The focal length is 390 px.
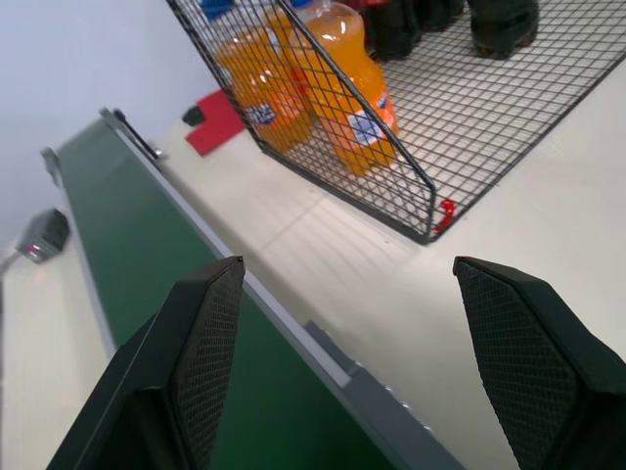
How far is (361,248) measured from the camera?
0.295 meters

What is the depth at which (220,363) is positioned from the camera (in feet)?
0.266

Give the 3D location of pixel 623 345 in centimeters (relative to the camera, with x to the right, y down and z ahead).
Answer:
(14.9, 5.2, 18.3)

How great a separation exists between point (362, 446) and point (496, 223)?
0.613 ft

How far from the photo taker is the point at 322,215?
335 millimetres

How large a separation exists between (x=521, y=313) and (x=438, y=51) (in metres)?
0.431

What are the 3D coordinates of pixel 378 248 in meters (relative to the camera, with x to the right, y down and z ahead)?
(0.048, 0.008, 0.288)

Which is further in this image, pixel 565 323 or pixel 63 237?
pixel 63 237

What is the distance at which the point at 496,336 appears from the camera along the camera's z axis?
83 millimetres

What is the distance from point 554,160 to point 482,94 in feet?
0.359

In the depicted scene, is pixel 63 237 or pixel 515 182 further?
pixel 63 237

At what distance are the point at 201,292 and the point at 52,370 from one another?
37.1 centimetres

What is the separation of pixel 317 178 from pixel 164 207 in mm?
141

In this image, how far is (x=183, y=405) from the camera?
0.201 ft

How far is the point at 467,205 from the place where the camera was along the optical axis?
0.277 metres

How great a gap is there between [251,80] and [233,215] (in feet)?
0.429

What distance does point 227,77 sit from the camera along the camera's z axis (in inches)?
14.65

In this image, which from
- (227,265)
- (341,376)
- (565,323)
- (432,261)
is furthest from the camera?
(432,261)

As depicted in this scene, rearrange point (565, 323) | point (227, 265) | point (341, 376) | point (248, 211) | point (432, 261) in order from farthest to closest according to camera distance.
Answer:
point (248, 211), point (432, 261), point (341, 376), point (227, 265), point (565, 323)

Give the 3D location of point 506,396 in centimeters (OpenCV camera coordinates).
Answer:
(4.0, 3.3, 7.8)

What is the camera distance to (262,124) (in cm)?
40.0

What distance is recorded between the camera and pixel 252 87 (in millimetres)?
369

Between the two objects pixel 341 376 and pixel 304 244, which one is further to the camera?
pixel 304 244
